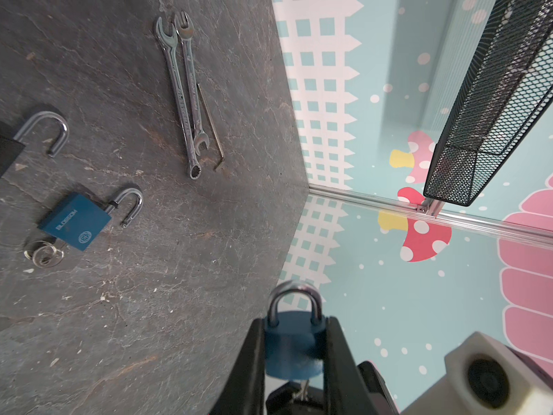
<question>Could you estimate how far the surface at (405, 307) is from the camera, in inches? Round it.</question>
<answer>about 26 in</answer>
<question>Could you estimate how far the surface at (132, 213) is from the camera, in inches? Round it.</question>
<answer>about 10 in</answer>
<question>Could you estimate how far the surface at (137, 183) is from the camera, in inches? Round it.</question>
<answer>about 10 in</answer>
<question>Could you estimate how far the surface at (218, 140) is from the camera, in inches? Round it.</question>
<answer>about 14 in</answer>
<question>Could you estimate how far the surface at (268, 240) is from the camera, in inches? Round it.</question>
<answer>about 24 in</answer>
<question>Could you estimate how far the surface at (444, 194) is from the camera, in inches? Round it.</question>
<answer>about 18 in</answer>
